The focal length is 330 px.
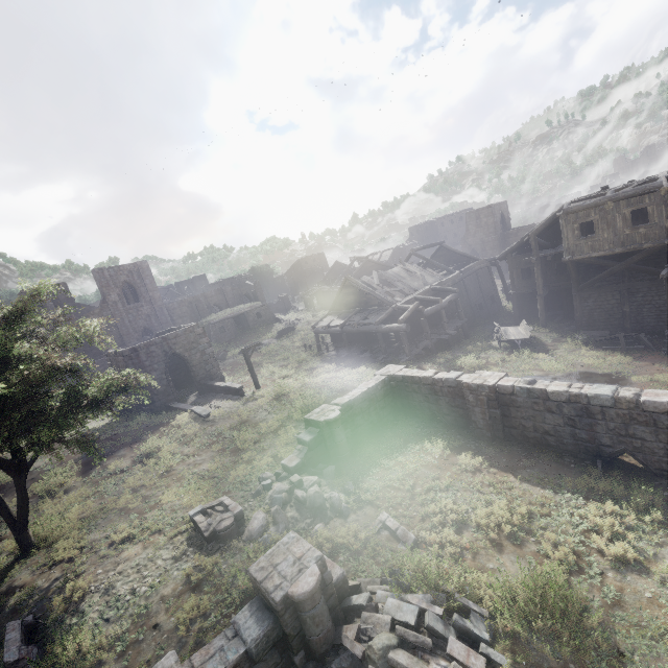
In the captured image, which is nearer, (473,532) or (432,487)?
(473,532)

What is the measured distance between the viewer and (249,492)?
13.0m

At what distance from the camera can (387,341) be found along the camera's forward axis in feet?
93.2

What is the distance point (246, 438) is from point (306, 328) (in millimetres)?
24683

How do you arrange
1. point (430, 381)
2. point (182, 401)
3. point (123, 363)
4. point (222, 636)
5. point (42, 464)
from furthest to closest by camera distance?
point (182, 401)
point (123, 363)
point (42, 464)
point (430, 381)
point (222, 636)

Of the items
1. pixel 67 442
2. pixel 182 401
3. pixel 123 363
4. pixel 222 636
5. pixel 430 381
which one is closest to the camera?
pixel 222 636

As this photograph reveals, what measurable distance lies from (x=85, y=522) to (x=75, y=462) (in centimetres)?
542

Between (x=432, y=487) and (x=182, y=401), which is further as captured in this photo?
(x=182, y=401)

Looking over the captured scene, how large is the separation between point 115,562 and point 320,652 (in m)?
7.60

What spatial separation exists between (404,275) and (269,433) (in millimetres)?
19840

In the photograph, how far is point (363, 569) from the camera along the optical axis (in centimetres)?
885

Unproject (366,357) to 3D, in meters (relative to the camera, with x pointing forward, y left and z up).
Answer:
(26.98, -2.66, -1.90)

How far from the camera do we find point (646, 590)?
7.15 metres

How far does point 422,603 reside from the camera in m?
7.18

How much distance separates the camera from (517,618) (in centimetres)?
680

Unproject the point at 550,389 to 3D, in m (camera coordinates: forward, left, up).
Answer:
(11.45, -7.42, -1.91)

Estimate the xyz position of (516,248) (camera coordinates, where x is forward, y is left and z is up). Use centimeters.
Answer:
(2711, -1478, 690)

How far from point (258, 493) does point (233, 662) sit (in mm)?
6538

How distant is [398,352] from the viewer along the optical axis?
2595 centimetres

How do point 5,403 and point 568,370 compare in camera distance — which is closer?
point 5,403

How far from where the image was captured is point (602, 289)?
2216 cm

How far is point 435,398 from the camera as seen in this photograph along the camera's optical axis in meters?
15.3

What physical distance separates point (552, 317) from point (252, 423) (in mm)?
26415
